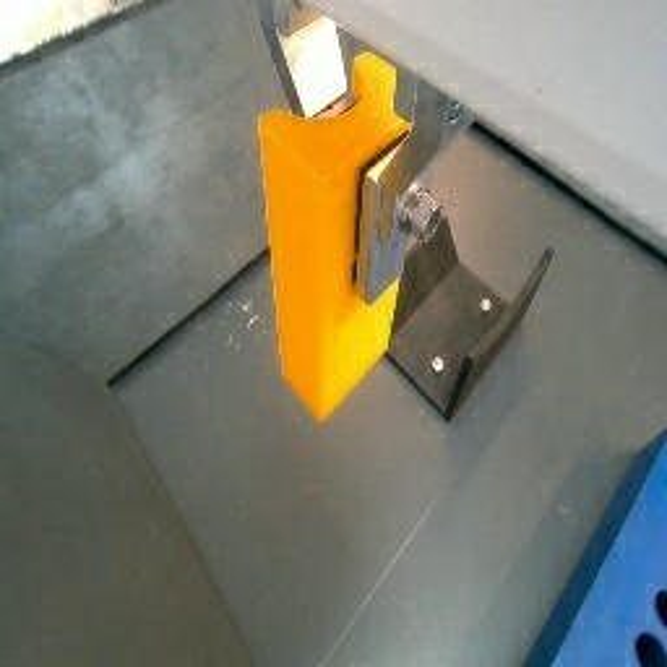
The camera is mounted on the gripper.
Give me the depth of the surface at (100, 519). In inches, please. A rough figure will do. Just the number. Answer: 11
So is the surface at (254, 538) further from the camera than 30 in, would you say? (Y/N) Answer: N
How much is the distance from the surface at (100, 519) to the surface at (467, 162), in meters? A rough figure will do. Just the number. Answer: 0.48
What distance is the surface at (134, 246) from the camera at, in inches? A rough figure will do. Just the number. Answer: 15
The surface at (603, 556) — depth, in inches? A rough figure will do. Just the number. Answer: 10
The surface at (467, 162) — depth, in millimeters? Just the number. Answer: 511
